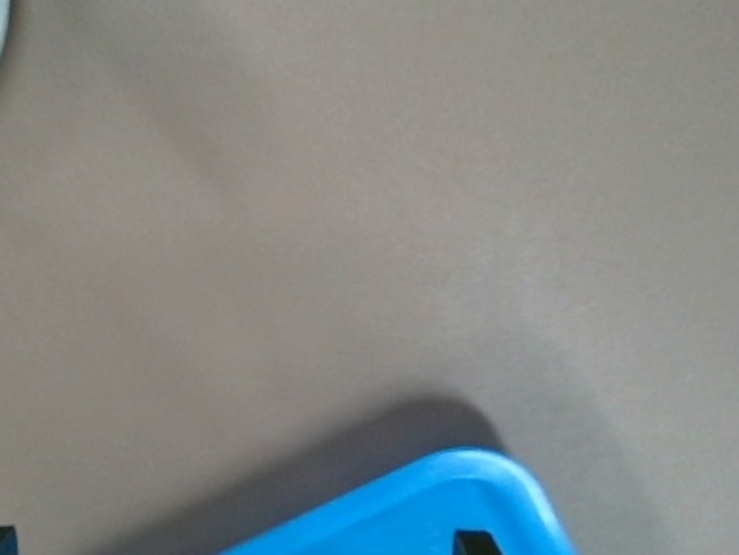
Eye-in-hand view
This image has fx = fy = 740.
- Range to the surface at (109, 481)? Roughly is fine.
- 13 inches
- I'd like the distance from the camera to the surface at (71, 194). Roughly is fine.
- 11 inches
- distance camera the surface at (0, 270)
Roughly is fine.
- 12 inches
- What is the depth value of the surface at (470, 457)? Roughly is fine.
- 12 inches
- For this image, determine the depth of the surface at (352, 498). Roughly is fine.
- 12 inches
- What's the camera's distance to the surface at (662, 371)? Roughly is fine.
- 13 inches
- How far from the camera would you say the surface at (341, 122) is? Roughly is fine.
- 12 inches
